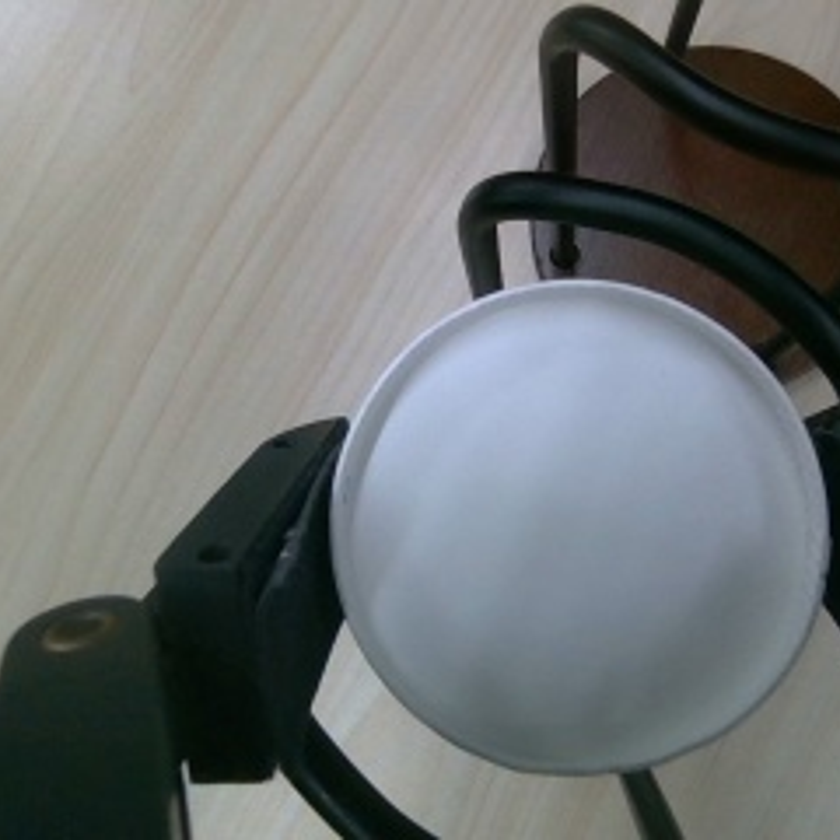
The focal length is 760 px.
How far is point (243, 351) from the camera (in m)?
0.232
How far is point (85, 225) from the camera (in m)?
0.239
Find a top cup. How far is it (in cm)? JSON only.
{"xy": [579, 526], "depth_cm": 8.2}
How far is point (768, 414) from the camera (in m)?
0.082
